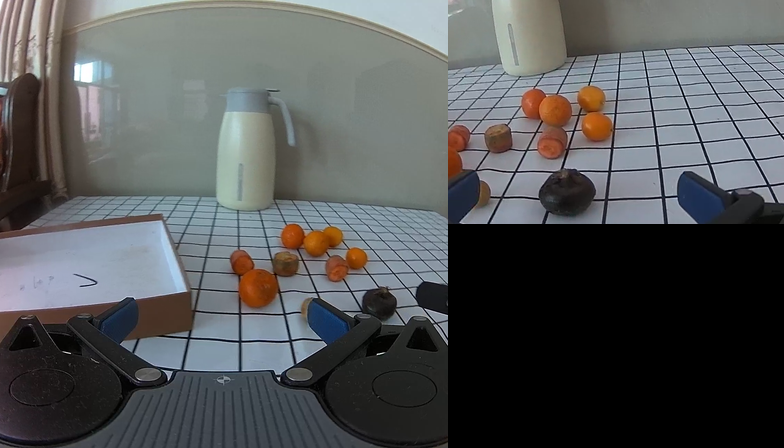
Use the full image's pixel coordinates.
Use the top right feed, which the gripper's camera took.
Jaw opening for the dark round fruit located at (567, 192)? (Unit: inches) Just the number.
1.6

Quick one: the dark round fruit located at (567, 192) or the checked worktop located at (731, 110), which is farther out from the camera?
checked worktop

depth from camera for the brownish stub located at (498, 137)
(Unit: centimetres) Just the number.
33.2

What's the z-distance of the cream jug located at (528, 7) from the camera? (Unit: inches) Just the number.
21.0

